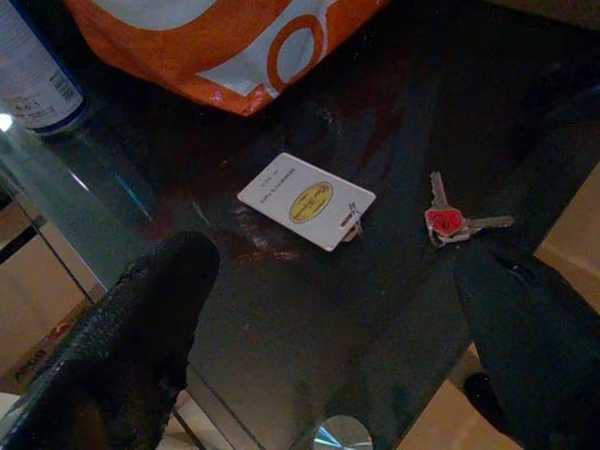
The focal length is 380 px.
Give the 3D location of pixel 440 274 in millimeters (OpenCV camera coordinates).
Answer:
(81, 29, 225)

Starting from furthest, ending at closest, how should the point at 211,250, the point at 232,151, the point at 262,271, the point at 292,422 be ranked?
the point at 232,151 > the point at 262,271 > the point at 292,422 > the point at 211,250

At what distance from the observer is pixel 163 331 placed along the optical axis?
72 mm

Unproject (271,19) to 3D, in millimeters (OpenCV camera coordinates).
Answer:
(-22, -143, 263)

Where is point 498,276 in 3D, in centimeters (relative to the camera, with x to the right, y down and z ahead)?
(4.2, 1.1, 8.1)

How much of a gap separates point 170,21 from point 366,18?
177 mm

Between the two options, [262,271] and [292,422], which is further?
[262,271]

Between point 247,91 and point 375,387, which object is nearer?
point 375,387

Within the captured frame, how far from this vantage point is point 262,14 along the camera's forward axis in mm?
257

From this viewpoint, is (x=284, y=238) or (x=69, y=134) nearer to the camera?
(x=284, y=238)

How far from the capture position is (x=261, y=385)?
0.21 metres

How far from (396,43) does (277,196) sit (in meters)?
0.19

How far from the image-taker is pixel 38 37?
0.950 feet

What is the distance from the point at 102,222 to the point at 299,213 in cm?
15.4

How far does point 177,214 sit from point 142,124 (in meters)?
0.11

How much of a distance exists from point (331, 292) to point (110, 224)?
176mm

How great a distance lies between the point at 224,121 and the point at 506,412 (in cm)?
29.3

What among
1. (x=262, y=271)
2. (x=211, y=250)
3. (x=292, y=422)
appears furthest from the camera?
(x=262, y=271)

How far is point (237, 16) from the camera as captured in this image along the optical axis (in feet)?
0.82

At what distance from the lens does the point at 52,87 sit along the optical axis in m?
0.31

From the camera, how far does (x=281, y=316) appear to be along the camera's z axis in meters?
0.23

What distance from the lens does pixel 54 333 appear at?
649mm

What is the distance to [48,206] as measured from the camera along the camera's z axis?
12.02 inches
